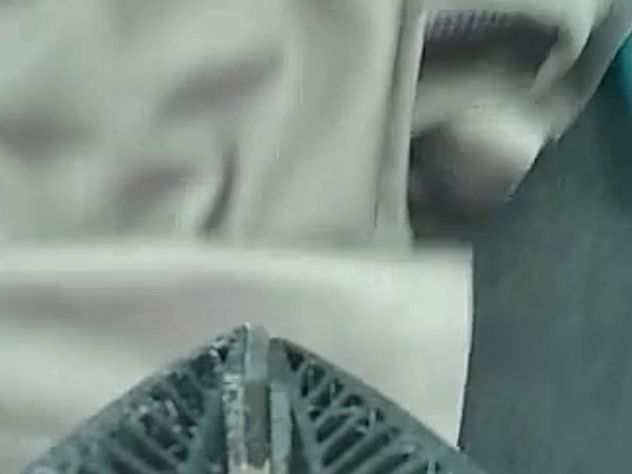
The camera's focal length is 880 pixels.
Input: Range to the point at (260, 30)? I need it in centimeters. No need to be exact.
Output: 16 cm
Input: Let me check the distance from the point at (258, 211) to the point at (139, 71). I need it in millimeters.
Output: 34 mm
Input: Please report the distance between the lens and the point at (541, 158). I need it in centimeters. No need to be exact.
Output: 21 cm
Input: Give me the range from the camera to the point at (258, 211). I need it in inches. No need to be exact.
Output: 7 in
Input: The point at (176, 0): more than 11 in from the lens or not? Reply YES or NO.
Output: NO
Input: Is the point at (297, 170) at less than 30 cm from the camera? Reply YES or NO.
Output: YES
